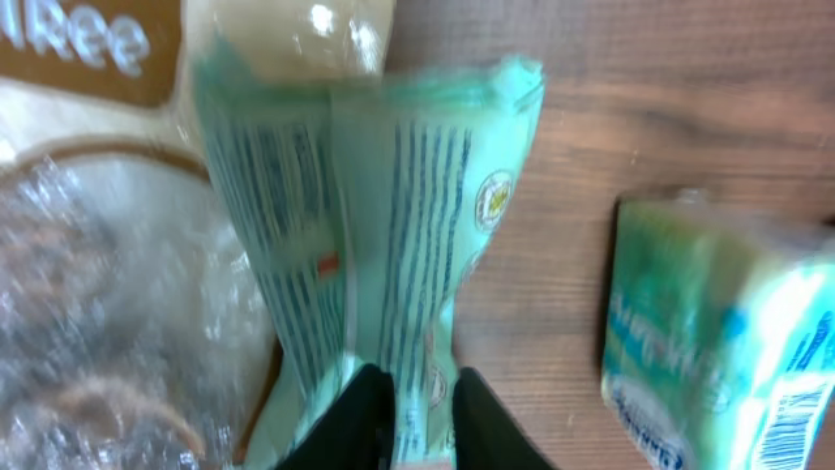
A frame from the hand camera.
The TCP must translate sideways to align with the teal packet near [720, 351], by 7 cm right.
